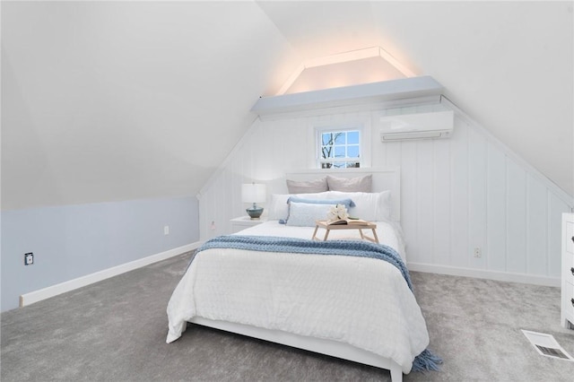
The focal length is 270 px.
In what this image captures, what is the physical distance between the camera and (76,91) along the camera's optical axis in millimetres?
1927

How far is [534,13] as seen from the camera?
117 cm

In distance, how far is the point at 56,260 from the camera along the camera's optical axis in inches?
101

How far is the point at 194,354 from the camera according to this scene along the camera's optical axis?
1640 mm

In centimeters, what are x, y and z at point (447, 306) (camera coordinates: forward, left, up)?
(224, -133, -95)

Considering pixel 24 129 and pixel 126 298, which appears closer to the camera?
pixel 24 129

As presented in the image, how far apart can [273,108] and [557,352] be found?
11.1ft

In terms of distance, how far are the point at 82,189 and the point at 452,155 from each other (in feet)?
12.7

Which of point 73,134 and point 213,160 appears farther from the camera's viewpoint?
point 213,160

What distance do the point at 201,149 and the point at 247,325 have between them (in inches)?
97.5

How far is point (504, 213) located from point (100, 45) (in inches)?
152

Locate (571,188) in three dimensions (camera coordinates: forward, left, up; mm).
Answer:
(2430, -2546, 20)

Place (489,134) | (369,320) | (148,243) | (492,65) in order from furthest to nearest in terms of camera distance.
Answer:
1. (148,243)
2. (489,134)
3. (492,65)
4. (369,320)

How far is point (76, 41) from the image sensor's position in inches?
67.1

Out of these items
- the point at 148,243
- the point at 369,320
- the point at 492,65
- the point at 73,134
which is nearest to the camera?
the point at 369,320

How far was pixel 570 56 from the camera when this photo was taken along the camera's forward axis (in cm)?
122

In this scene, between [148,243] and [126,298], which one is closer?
[126,298]

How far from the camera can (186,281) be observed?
1865mm

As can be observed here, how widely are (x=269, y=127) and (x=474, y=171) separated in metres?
2.58

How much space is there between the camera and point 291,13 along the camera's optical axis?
2643mm

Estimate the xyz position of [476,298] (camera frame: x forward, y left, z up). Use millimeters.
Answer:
(2398, -1674, -946)

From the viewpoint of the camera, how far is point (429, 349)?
5.43 feet

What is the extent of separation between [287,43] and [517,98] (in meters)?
2.35
